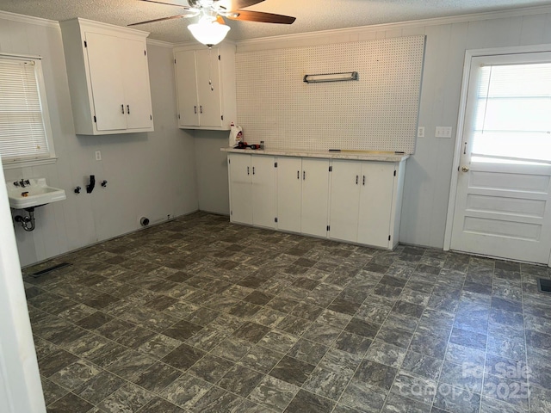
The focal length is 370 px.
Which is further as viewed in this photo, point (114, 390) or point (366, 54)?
point (366, 54)

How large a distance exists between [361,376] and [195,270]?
6.61 ft

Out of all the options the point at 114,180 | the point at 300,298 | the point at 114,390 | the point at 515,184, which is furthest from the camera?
the point at 114,180

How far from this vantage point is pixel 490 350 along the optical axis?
95.4 inches

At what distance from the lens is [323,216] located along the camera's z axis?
4453mm

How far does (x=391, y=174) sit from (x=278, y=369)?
8.12ft

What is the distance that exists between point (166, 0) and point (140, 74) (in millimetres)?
1438

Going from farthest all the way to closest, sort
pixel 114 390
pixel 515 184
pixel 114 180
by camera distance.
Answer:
pixel 114 180
pixel 515 184
pixel 114 390

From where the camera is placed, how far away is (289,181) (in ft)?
15.1

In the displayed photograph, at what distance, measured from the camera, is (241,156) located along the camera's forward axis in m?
4.86

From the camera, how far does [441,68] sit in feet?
12.5

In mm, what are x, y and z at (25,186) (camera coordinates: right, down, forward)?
(-2460, -199, 3609)

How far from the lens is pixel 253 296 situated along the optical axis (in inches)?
124

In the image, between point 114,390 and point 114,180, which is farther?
point 114,180

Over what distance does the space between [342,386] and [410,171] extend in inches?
108

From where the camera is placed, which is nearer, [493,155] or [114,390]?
[114,390]

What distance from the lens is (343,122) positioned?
441cm

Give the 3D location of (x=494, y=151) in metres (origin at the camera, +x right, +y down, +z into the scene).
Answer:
(2.22, -0.55, 3.71)

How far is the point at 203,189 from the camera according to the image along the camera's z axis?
575 centimetres

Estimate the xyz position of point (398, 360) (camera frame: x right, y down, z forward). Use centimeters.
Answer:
(78, 98, 233)

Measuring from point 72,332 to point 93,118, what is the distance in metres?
2.26

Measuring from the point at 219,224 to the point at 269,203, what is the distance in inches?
33.6

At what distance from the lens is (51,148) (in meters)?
3.84
